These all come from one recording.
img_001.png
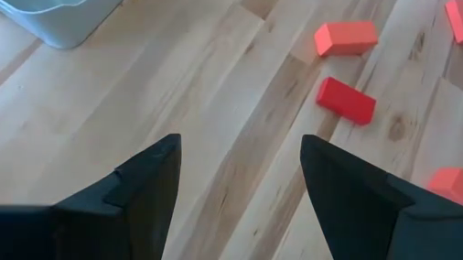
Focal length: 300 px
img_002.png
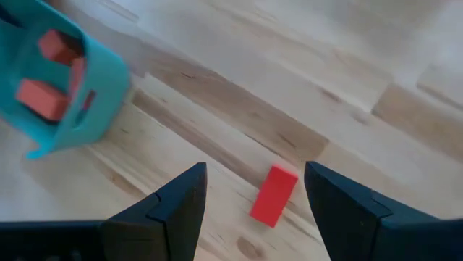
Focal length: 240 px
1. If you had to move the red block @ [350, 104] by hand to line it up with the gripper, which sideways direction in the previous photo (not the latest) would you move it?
left
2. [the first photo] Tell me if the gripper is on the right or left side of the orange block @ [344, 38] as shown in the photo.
left
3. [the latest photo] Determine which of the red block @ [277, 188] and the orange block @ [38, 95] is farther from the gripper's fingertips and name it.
orange block
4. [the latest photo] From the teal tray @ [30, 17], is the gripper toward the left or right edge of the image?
right
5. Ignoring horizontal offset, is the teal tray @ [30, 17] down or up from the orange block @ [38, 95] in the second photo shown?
up
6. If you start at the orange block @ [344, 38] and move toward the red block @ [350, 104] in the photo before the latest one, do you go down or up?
down
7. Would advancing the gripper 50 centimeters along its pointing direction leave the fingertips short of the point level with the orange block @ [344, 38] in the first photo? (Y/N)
N
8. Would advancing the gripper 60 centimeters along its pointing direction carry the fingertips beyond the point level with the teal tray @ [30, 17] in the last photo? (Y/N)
Y
